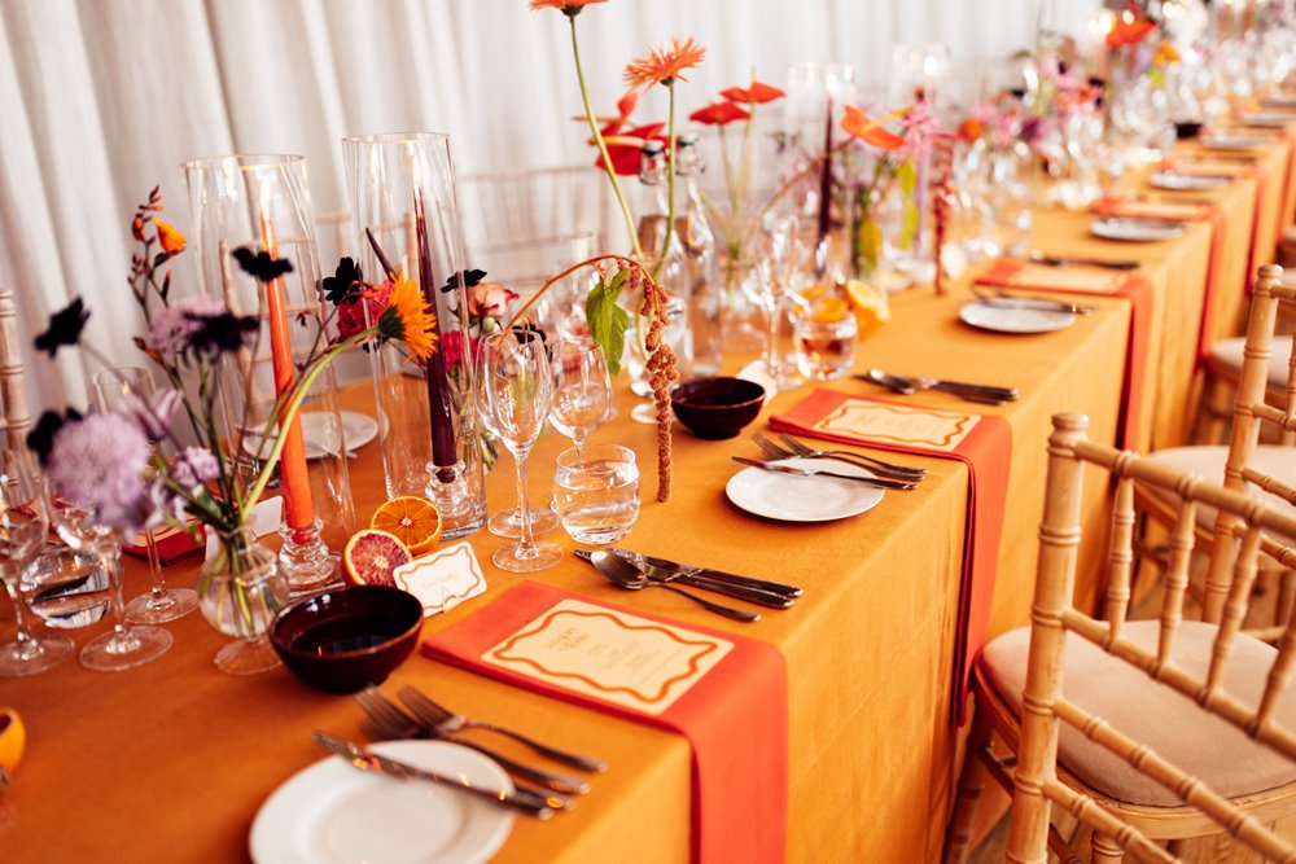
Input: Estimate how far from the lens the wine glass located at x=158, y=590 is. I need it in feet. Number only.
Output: 4.7
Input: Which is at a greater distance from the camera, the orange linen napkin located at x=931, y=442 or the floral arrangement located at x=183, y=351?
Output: orange linen napkin
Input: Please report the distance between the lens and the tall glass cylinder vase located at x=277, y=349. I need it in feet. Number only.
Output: 4.6
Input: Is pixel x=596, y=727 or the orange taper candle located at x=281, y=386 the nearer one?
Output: pixel x=596, y=727
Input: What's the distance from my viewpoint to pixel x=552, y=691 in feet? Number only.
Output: 4.1
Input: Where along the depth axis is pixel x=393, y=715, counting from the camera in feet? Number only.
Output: 4.1
